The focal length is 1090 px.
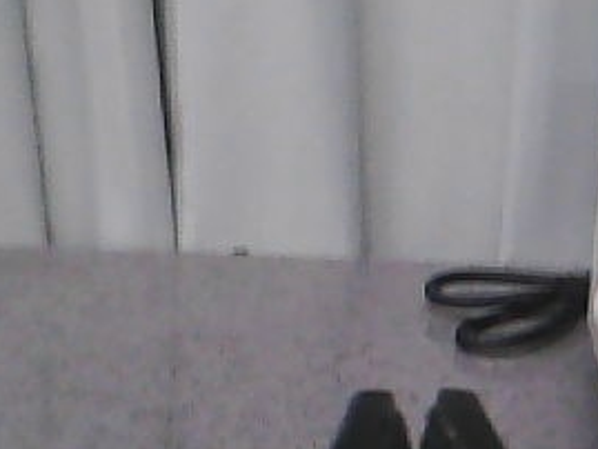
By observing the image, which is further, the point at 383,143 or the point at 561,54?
the point at 383,143

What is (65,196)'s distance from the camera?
66.2 centimetres

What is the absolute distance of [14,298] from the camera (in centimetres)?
59.8

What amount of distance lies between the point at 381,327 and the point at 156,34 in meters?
0.211

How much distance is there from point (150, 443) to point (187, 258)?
193 mm

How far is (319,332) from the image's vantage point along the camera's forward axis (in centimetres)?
54.9

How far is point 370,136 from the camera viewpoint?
2.091ft

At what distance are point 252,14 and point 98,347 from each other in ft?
0.635

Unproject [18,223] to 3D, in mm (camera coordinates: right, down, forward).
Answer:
(-162, -1, 664)

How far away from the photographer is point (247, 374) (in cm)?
51.2

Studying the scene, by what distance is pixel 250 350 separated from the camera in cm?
53.5

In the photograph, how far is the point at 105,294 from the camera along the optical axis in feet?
1.962

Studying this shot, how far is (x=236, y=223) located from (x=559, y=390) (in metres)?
0.231

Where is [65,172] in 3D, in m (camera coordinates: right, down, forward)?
(-0.135, -0.031, 0.656)

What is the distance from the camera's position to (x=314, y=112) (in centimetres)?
61.2

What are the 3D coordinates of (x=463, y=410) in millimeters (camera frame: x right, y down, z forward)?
(16, 18, 105)

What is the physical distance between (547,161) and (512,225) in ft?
0.148

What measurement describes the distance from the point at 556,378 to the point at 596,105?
16.9 centimetres

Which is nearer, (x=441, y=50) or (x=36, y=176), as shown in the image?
(x=441, y=50)

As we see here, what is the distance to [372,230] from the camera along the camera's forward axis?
2.158ft

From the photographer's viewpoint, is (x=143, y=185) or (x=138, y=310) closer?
(x=138, y=310)
